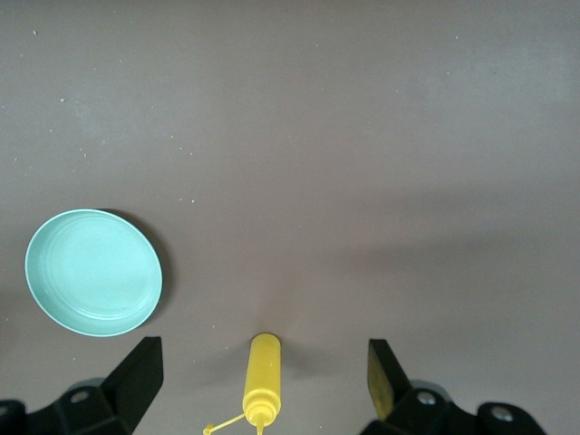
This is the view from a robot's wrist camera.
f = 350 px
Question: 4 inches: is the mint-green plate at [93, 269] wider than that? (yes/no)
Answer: yes

